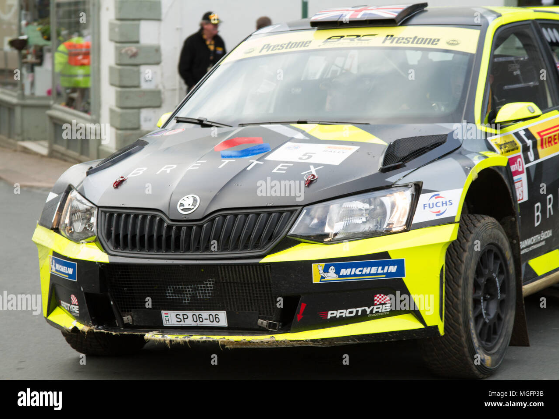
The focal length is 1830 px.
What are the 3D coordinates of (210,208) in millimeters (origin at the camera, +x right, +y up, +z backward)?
(-303, 5, -8063)

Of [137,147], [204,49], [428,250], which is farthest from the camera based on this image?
[204,49]

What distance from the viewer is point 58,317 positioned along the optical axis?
9282 millimetres

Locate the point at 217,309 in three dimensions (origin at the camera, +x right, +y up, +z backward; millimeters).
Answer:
(-277, -445, -8141)

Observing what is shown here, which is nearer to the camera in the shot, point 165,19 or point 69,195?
point 69,195

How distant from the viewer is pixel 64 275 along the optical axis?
8860 mm

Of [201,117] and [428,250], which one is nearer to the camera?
[428,250]

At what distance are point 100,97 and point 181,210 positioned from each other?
2064 centimetres

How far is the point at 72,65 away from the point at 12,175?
4501 mm

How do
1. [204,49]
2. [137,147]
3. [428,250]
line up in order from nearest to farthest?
[428,250], [137,147], [204,49]

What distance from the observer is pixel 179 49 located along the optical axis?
27423 mm

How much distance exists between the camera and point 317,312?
7957 millimetres

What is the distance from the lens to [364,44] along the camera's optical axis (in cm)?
1070

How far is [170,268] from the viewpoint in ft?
26.6

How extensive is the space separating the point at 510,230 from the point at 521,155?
0.46 meters

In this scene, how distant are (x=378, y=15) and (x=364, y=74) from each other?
26.9 inches

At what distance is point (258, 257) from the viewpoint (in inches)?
308

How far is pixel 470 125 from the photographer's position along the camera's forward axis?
31.0 feet

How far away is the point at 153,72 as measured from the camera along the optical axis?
89.0ft

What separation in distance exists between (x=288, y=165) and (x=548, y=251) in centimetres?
294

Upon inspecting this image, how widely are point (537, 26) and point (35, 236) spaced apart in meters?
3.76

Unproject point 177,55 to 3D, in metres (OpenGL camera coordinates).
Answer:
(-1.53, 2.32, -27.47)

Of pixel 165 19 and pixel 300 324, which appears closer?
pixel 300 324
